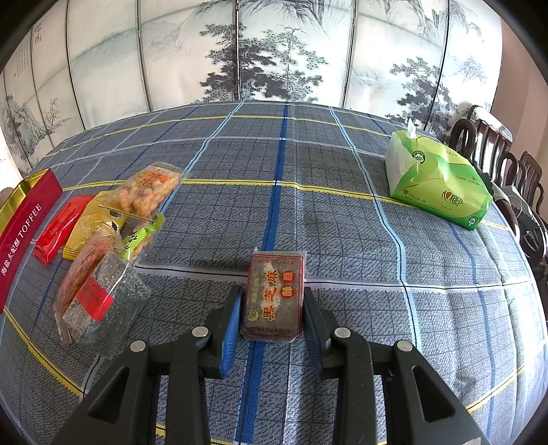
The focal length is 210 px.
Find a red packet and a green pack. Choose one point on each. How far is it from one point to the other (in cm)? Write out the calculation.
Red packet: at (274, 291), depth: about 10.7 cm
Green pack: at (428, 176), depth: about 16.3 cm
Difference in the image plane: about 18.2 cm
Depth difference = 16.3 - 10.7 = 5.6 cm
Straight-line distance = sqrt(difference in the image plane^2 + depth difference^2) = sqrt(18.2^2 + 5.6^2) = 19.0 cm
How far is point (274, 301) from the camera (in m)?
0.104
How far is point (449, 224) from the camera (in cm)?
17.9
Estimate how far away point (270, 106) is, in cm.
39.7
